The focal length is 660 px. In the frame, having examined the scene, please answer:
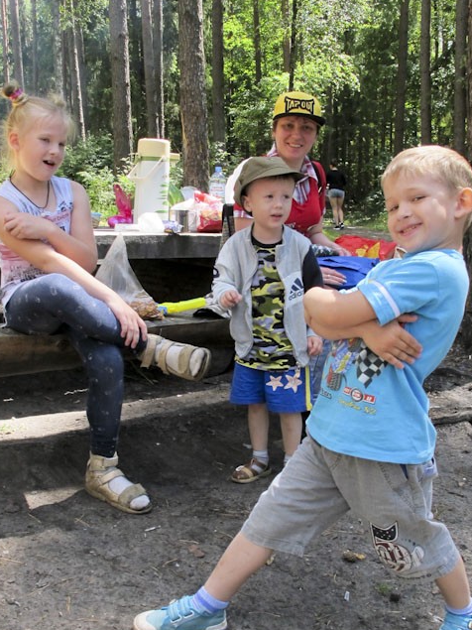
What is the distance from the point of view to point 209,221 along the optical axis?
4.57 metres

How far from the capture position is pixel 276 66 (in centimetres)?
3060

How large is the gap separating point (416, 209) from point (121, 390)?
1.74 meters

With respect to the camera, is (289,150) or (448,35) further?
(448,35)

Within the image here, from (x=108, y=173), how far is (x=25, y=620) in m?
16.7

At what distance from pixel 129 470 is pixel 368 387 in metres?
1.97

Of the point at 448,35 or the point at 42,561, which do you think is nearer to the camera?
the point at 42,561

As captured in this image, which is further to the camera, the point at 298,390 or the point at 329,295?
the point at 298,390

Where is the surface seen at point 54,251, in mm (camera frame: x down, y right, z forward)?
(-285, -819, 2989)

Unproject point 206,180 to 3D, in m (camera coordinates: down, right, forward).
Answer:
(-2.12, -0.46, 10.40)

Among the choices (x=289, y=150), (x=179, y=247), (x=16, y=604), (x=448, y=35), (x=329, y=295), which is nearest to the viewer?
(x=329, y=295)

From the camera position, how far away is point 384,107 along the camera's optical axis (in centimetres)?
3110

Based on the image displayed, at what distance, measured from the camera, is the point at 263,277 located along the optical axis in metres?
3.19

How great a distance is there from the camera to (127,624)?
7.05 feet

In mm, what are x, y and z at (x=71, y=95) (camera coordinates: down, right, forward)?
(-10136, -7586, 30777)

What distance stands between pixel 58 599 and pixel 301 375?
4.95ft

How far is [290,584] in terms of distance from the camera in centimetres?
243

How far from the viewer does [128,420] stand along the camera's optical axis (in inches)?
150

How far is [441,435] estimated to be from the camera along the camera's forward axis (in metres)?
3.98

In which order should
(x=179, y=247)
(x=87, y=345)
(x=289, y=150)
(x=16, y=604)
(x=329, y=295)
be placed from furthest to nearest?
(x=179, y=247)
(x=289, y=150)
(x=87, y=345)
(x=16, y=604)
(x=329, y=295)

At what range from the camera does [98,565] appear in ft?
8.23

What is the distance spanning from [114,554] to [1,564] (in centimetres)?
42

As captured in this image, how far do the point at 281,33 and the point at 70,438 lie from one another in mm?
23528
